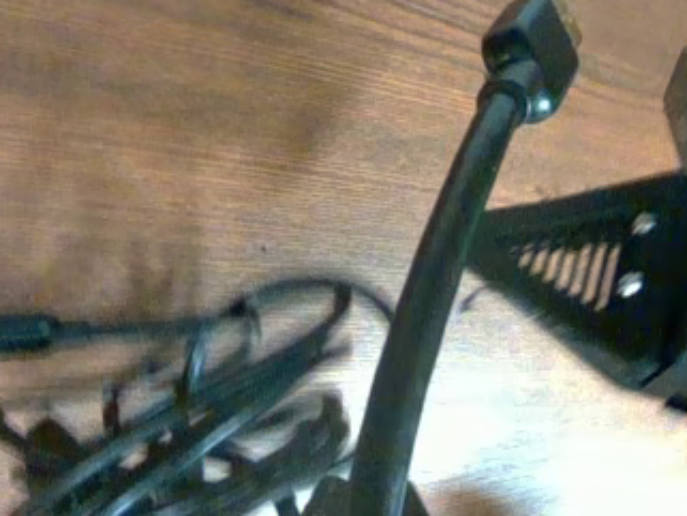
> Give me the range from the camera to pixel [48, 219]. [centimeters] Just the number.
27.6
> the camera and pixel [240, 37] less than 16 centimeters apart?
no
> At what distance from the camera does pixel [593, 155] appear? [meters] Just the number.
0.429
